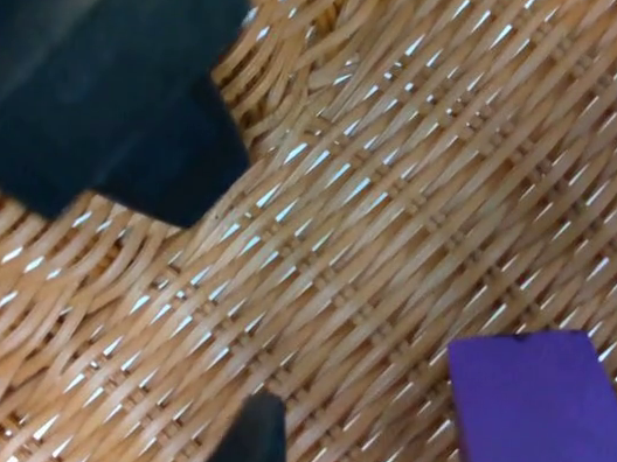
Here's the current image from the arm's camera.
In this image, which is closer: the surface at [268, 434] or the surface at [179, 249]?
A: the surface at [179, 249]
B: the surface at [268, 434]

B: the surface at [268, 434]

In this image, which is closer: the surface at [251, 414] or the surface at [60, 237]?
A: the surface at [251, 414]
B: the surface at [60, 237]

A: the surface at [251, 414]

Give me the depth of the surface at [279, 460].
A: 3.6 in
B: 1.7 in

A: 3.6 in

